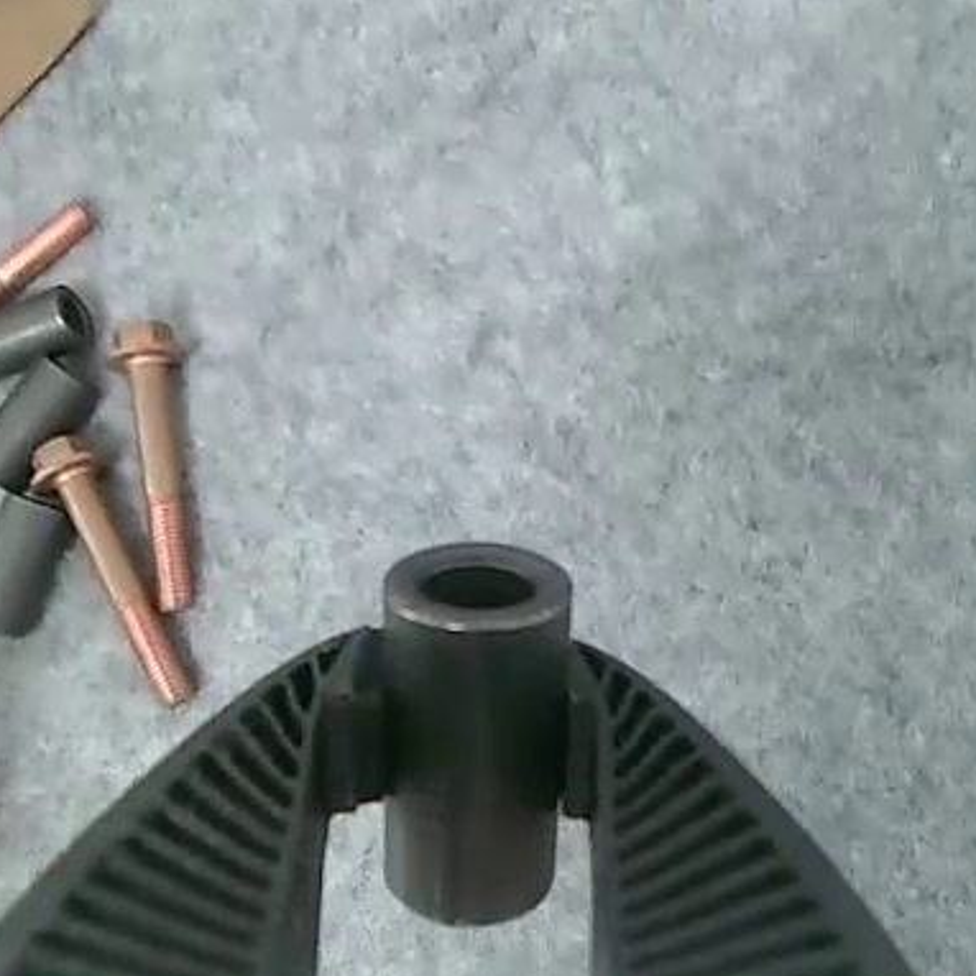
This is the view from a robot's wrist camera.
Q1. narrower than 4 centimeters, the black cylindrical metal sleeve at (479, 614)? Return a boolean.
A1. True

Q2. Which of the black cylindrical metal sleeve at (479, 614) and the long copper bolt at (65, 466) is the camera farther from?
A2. The long copper bolt is further.

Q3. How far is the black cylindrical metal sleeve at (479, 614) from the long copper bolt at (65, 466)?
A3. Approximately 20.7 centimeters.

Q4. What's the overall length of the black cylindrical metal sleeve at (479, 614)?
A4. Best guess, 4.2 centimeters.

